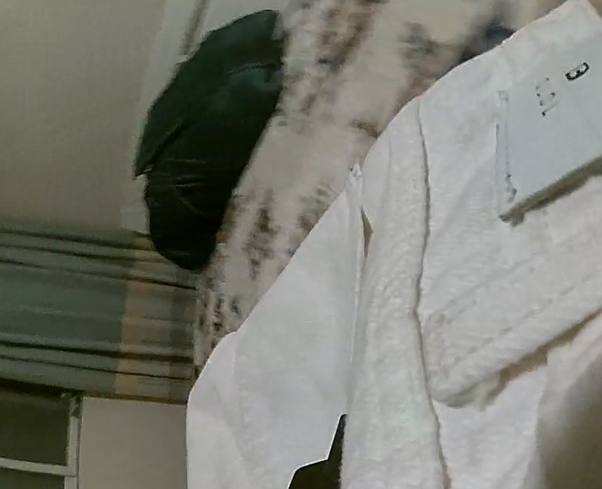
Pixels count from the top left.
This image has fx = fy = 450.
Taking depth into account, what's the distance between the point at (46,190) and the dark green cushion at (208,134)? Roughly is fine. 45 in
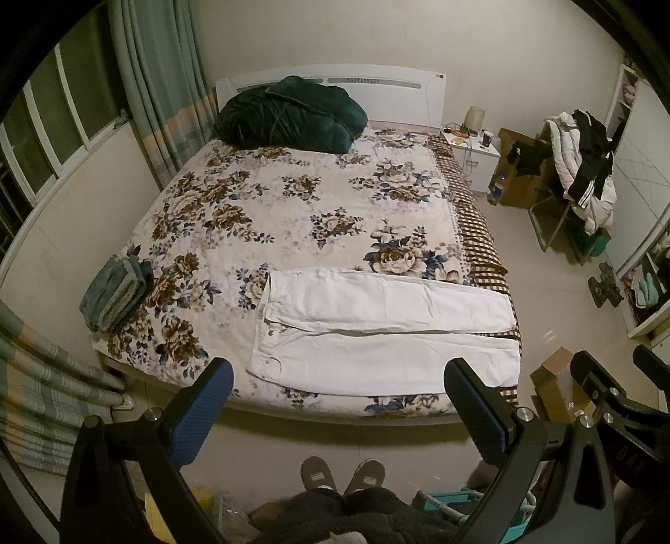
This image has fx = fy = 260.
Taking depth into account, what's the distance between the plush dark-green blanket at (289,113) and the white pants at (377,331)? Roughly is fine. 48 in
